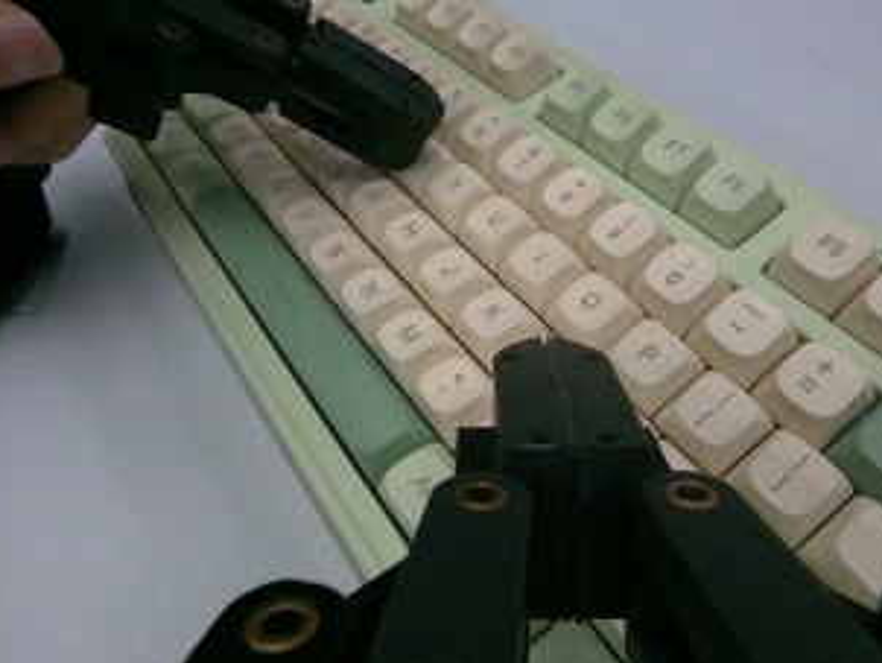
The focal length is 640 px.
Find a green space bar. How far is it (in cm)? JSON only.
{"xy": [372, 416], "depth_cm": 14.6}
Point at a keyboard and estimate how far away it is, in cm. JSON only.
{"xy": [863, 372], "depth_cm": 12.5}
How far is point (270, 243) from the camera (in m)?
0.183
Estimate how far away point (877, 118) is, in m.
0.212
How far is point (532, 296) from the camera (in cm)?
15.8
